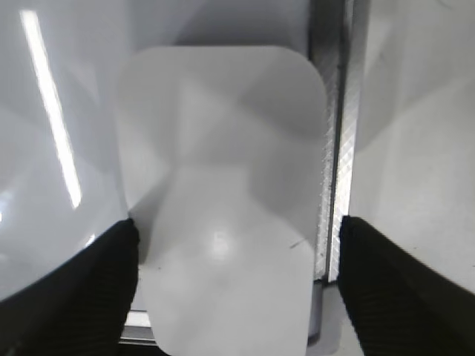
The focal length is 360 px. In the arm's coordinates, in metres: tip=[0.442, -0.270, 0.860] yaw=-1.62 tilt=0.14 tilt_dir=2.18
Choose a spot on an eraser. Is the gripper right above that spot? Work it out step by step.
Eraser: at (223, 200)
Where the gripper would land: (235, 240)
Error right in the picture ≈ -0.004 m
Error up in the picture ≈ 0.017 m
Picture right, in the arm's axes = (cos(yaw), sin(yaw)) = (cos(-1.62), sin(-1.62)) = (-0.049, -0.999)
Picture up, in the arm's axes = (-sin(yaw), cos(yaw)) = (0.999, -0.049)
Move = error right * picture right + error up * picture up = -0.004 * (-0.049, -0.999) + 0.017 * (0.999, -0.049) = (0.017, 0.003) m
Goal = tip + move = (0.442, -0.270) + (0.017, 0.003) = (0.459, -0.267) m
Length of the move = sqrt(0.017^2 + 0.003^2) = 0.017 m
Lined up (within 0.02 m)? 0.017 < 0.02, so yes
